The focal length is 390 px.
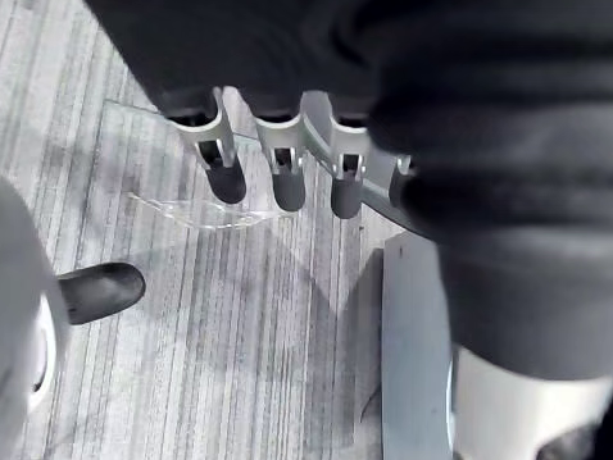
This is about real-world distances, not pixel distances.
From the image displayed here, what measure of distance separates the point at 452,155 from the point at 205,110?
7.1 centimetres

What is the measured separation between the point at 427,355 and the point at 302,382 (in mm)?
208

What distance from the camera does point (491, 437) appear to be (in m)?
0.114

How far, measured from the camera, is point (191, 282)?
0.589 meters

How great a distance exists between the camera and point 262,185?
2.174 feet

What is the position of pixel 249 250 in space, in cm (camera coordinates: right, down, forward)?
(-9.1, 3.4, 62.9)

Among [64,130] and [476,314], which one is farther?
[64,130]

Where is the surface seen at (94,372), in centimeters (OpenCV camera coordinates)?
(-28.1, 19.0, 52.4)

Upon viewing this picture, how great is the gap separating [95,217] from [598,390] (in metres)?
0.602

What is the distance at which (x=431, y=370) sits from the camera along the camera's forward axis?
1.680 feet

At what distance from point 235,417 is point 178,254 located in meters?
0.257

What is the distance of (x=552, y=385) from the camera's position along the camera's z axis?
0.095 meters

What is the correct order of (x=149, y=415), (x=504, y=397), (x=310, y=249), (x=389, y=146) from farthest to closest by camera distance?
(x=310, y=249) > (x=149, y=415) > (x=504, y=397) > (x=389, y=146)

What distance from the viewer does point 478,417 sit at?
0.371 feet

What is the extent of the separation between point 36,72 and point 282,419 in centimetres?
60.6

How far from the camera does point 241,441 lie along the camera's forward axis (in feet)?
1.824

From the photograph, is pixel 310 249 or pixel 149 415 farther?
pixel 310 249

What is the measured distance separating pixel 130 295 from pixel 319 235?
327 millimetres

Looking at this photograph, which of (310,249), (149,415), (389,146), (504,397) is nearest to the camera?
(389,146)

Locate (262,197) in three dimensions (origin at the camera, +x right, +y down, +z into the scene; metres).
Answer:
(-0.072, -0.052, 0.656)

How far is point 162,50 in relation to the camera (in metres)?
0.074

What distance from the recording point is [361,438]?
2.002ft

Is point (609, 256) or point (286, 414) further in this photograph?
point (286, 414)
